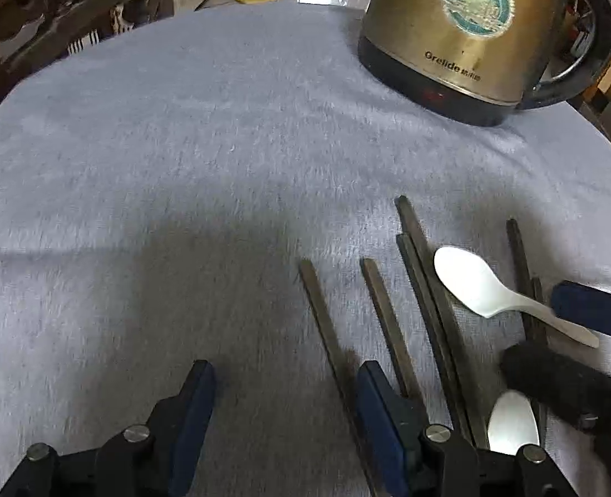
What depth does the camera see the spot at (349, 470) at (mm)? 108
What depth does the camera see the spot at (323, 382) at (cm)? 12.5
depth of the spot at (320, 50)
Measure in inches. 10.5
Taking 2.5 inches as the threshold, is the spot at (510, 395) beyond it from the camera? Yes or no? Yes
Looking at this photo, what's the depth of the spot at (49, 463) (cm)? 5.2
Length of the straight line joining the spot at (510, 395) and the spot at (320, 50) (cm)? 28.9
